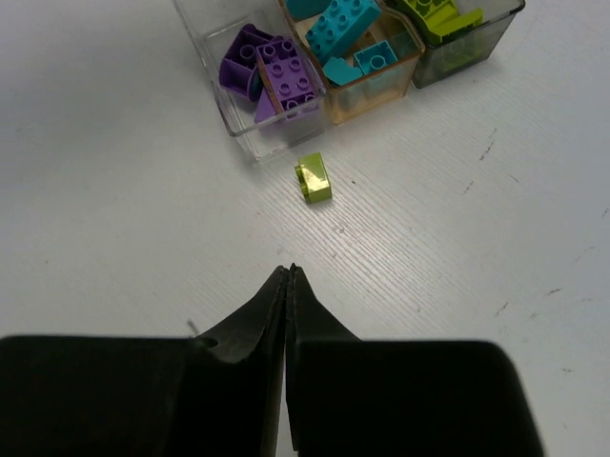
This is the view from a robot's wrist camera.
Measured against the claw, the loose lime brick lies right.
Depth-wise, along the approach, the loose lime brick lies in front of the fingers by 14.4 cm.
